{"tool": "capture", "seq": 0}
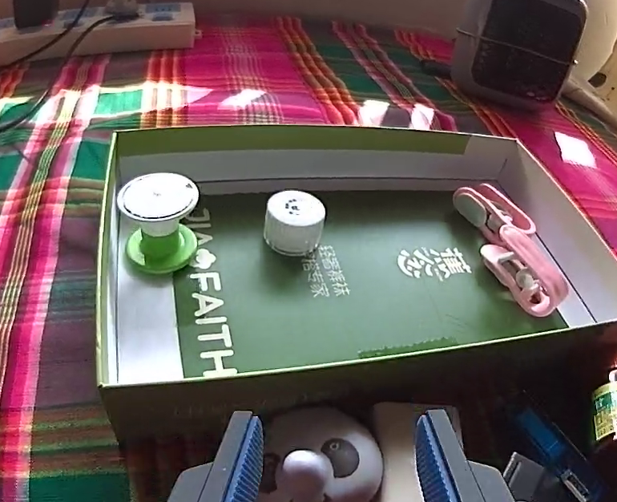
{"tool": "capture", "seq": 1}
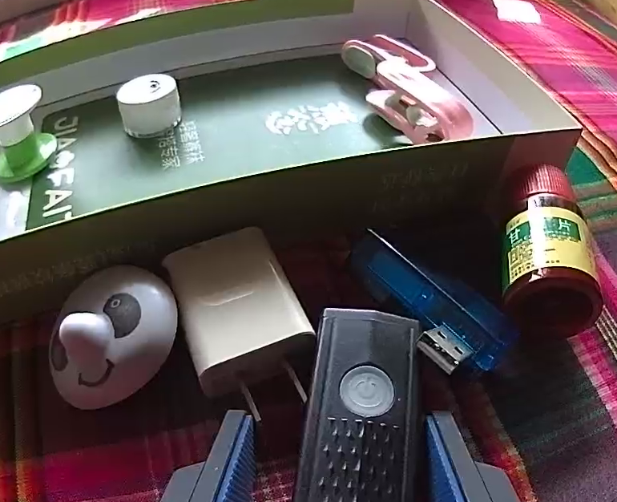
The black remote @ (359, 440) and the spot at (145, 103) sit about 0.16 m from each other.
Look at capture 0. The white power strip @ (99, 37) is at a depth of 0.38 m.
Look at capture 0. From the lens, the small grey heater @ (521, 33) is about 0.39 m away.
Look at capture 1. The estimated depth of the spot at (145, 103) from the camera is 0.20 m.
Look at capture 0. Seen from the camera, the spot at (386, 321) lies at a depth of 0.21 m.
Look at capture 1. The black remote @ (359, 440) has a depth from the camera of 0.10 m.
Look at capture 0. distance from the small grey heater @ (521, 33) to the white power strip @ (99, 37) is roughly 0.37 m
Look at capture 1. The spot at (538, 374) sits 0.14 m from the camera.
